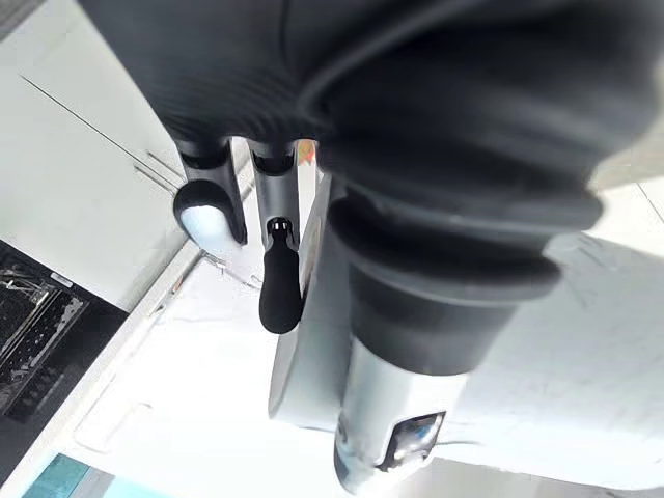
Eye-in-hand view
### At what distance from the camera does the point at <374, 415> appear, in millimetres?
81

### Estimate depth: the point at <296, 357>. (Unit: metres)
0.111

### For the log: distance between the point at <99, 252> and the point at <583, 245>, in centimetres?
107.6

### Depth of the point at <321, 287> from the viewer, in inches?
3.8

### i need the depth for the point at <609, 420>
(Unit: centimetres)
10.4

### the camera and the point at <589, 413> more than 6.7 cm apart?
Yes.

